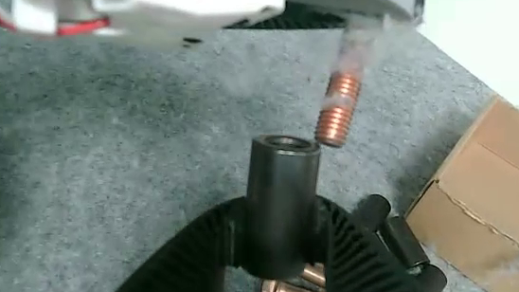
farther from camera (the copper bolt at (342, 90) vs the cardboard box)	the cardboard box
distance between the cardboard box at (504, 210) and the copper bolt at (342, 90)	11 inches
